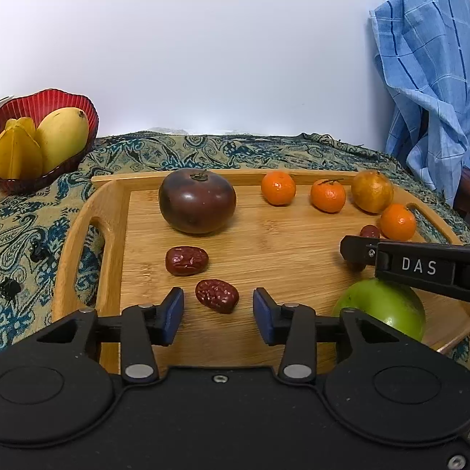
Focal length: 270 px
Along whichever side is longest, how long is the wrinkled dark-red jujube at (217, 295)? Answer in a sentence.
The longest measurement of the wrinkled dark-red jujube at (217, 295) is around 1.1 inches.
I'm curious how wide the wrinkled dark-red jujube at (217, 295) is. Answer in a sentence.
Measured across, the wrinkled dark-red jujube at (217, 295) comes to 0.8 inches.
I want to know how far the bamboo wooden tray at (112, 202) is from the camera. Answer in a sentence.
Along the camera's viewing axis, the bamboo wooden tray at (112, 202) is 9.3 inches out.
